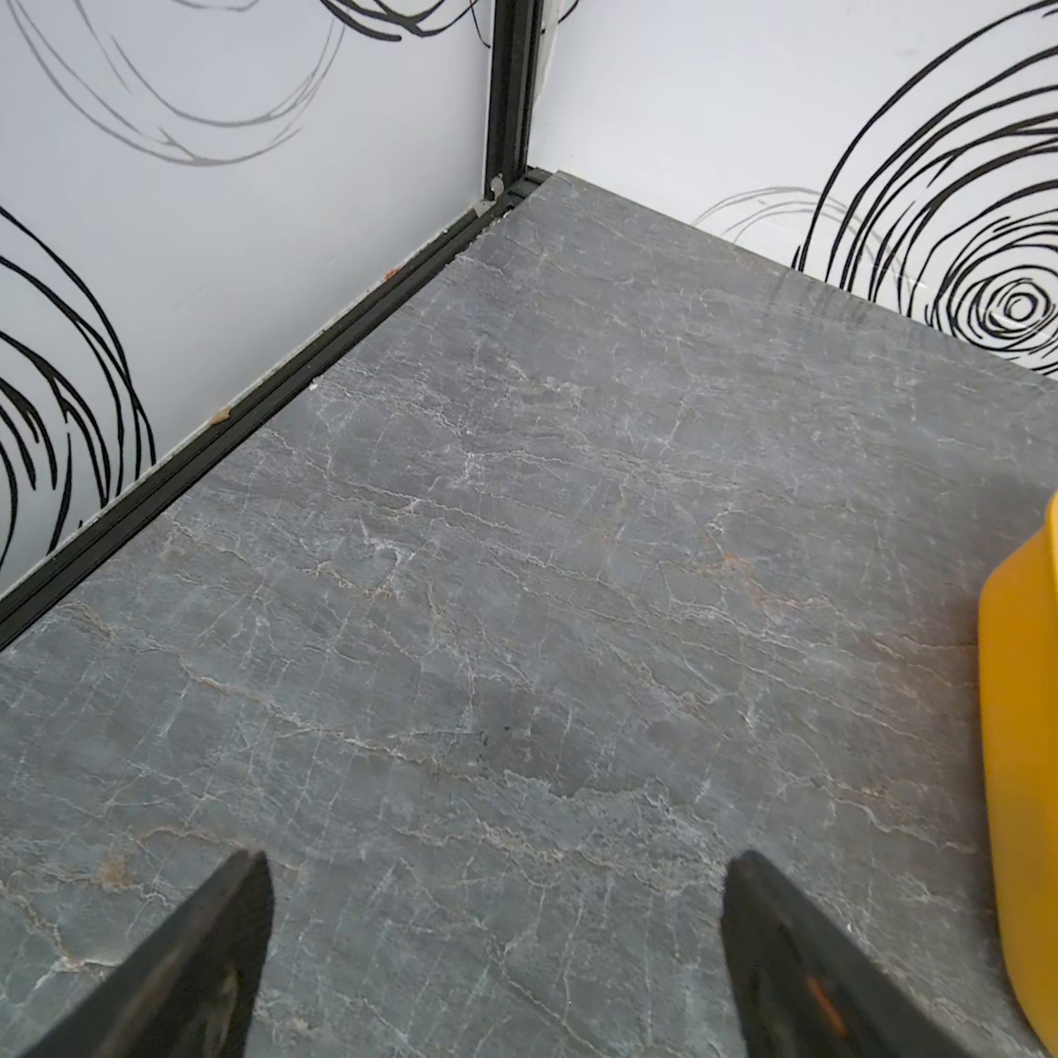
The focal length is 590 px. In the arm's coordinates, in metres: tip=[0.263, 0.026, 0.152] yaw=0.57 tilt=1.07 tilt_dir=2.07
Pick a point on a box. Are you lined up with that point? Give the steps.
Box: pixel (1031, 686)
Spot straight below the gripper: (450, 923)
Error right in the picture: about 0.226 m
Error up in the picture: about 0.073 m
Picture right, in the arm's axes = (cos(yaw), sin(yaw)) = (cos(0.57), sin(0.57)) = (0.842, 0.540)
Picture up, in the arm's axes = (-sin(yaw), cos(yaw)) = (-0.540, 0.842)
Move = error right * picture right + error up * picture up = 0.226 * (0.842, 0.540) + 0.073 * (-0.540, 0.842) = (0.151, 0.184) m
Goal = tip + move = (0.263, 0.026) + (0.151, 0.184) = (0.414, 0.210) m
Length of the move = sqrt(0.151^2 + 0.184^2) = 0.238 m
Lined up (within 0.02 m)? 0.238 >= 0.02, so no
